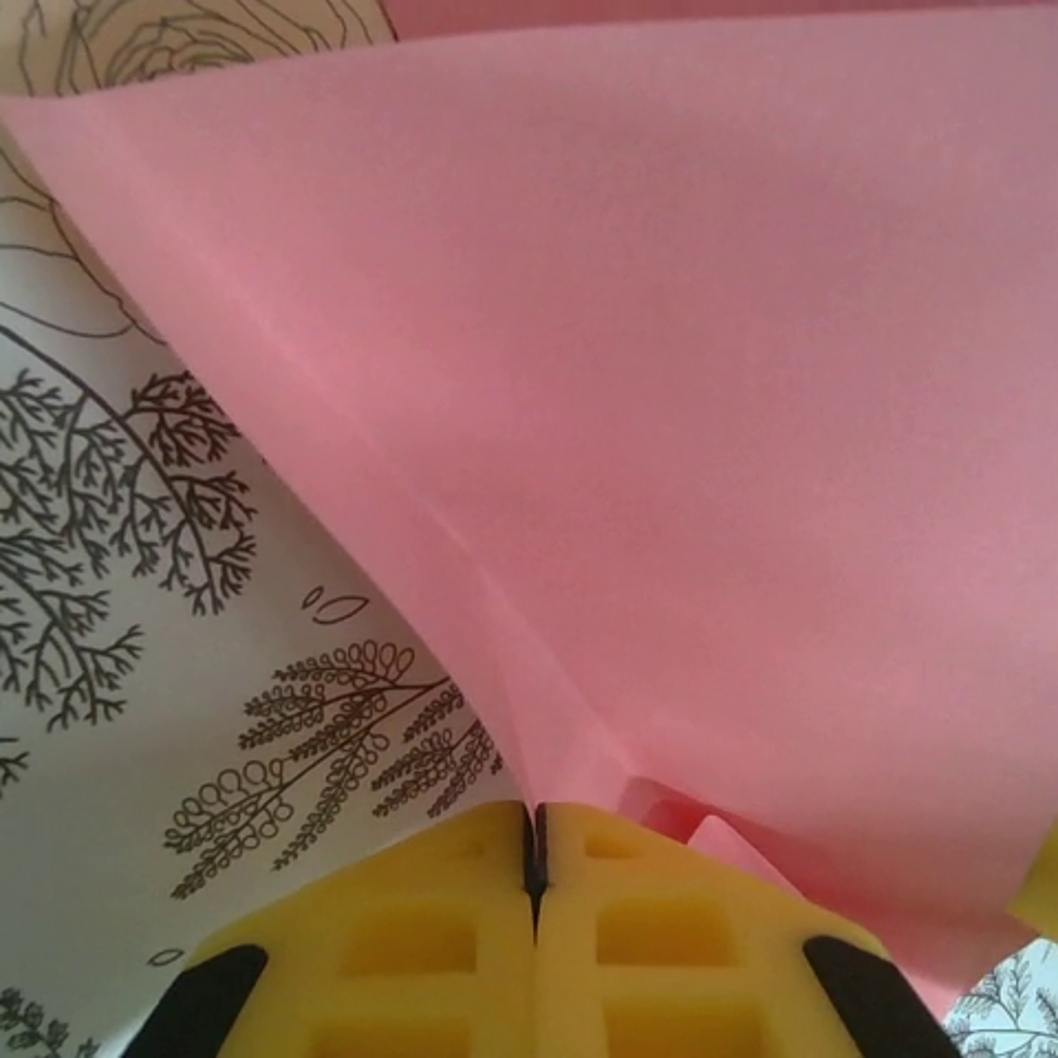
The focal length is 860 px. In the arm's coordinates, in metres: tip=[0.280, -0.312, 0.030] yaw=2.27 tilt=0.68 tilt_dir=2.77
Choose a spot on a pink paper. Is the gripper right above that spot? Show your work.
Pink paper: pixel (743, 375)
Going straight down, the gripper lands at: (465, 796)
Gap right in the picture ≈ 0.016 m
Gap up in the picture ≈ 0.050 m
Picture right, in the arm's axes = (cos(yaw), sin(yaw)) = (cos(2.27), sin(2.27)) = (-0.644, 0.765)
Picture up, in the arm's axes = (-sin(yaw), cos(yaw)) = (-0.765, -0.644)
Move = gap right × picture right + gap up × picture up = 0.016 × (-0.644, 0.765) + 0.050 × (-0.765, -0.644) = (-0.049, -0.020) m
Target = tip + move = (0.280, -0.312) + (-0.049, -0.020) = (0.231, -0.332) m
Length of the move = √((-0.049)² + (-0.020)²) = 0.053 m
Lined up (within 0.02 m)? 0.053 ≥ 0.02, so no
